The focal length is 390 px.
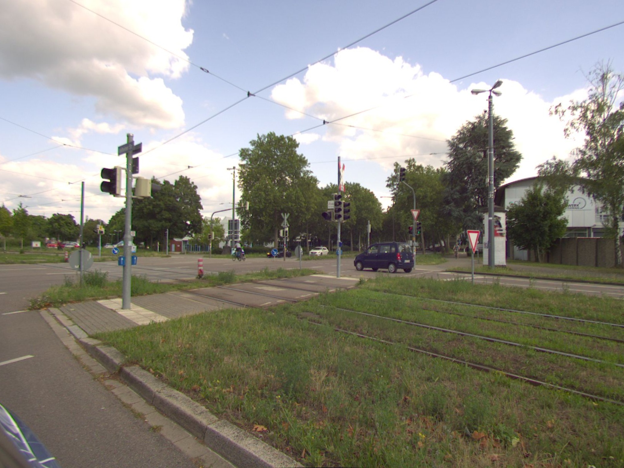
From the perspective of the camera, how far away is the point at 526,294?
10504 millimetres

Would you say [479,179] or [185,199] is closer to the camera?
[479,179]

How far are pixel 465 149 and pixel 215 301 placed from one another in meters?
44.7

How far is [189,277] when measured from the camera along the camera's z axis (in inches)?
708

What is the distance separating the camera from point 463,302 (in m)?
10.1

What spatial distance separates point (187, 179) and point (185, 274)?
53.0 m

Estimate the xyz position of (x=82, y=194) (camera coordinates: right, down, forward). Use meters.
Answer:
(-37.98, -6.41, 65.50)

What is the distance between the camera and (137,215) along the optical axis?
6201cm

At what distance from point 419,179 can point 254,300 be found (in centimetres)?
4197

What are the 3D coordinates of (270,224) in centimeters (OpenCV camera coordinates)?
(-619, -138, 5872)

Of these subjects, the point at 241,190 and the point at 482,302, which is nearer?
the point at 482,302

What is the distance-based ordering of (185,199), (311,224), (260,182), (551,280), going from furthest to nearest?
(311,224)
(185,199)
(260,182)
(551,280)

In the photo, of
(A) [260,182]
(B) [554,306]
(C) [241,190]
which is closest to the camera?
(B) [554,306]

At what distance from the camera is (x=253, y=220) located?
5801 centimetres

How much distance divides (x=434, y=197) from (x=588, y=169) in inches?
923

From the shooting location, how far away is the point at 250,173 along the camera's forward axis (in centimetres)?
5698

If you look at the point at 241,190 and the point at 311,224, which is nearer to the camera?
the point at 241,190

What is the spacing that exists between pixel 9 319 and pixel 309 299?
638cm

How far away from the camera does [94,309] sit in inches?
325

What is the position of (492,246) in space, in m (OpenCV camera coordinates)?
(10.42, 0.72, 22.19)

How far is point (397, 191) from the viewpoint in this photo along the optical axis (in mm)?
52826

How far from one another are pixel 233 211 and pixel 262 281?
3691cm

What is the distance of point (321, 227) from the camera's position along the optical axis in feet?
245
